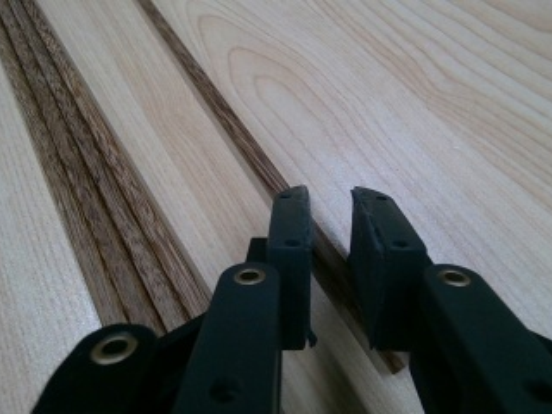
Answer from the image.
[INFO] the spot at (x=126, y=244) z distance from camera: 5 in
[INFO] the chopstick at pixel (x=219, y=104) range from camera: 6 in
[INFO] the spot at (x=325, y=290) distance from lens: 4 in
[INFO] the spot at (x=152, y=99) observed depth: 6 in
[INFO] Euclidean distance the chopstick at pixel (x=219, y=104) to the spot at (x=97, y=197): 2 in
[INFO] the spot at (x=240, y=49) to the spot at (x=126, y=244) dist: 4 in
